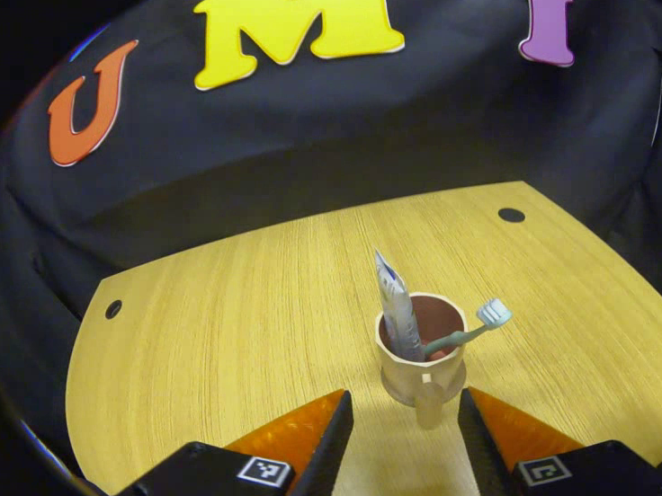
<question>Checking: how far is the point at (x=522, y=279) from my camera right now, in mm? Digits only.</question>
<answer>343</answer>
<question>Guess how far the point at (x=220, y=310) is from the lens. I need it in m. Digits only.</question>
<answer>0.439</answer>
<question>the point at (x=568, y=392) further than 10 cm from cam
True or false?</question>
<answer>True</answer>
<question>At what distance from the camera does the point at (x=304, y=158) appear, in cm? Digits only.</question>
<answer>49.3</answer>
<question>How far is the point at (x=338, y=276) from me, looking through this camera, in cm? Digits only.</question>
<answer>43.2</answer>
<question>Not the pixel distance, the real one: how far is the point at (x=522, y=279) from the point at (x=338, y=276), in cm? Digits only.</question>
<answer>27.5</answer>
